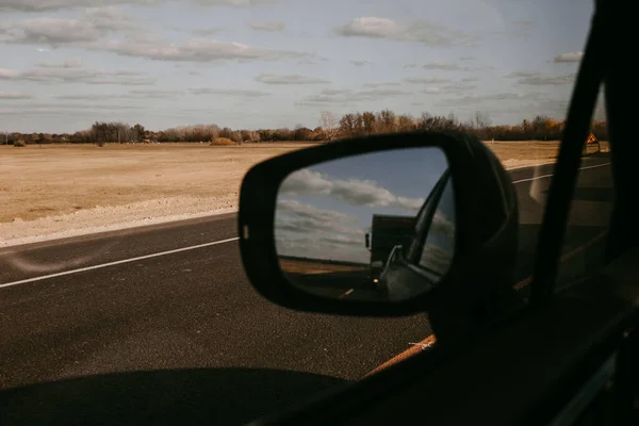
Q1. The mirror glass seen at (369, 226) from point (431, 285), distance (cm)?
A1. 7.8cm

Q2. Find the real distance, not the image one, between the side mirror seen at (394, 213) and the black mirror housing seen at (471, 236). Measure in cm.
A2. 6.7cm

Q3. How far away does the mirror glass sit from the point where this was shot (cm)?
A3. 89.1cm

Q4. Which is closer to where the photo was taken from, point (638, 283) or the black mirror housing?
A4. the black mirror housing

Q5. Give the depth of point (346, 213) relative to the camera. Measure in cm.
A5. 92.8cm

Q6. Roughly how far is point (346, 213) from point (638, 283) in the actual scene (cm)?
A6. 34.3cm

